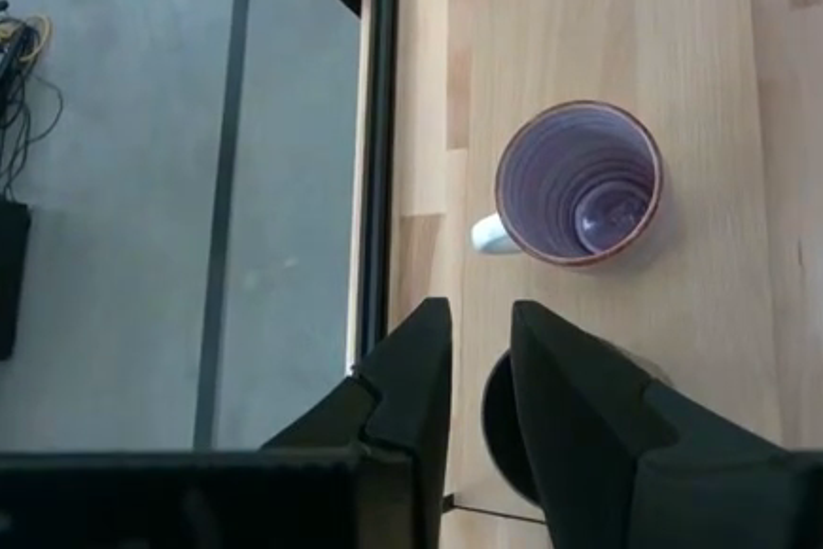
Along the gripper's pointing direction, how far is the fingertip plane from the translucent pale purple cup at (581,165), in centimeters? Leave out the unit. 26.6
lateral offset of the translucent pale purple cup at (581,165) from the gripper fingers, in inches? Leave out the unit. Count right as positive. 3.3
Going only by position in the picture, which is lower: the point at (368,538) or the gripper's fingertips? the point at (368,538)
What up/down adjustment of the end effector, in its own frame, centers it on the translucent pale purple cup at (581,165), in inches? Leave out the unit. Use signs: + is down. 1.6
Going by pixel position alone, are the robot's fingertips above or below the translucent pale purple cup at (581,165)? below
